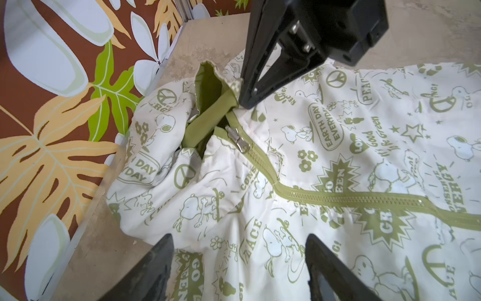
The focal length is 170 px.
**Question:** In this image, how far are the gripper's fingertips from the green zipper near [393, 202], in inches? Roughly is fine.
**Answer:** 8

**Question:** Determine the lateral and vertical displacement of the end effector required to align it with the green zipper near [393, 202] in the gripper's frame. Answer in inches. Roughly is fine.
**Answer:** 7 right and 2 down

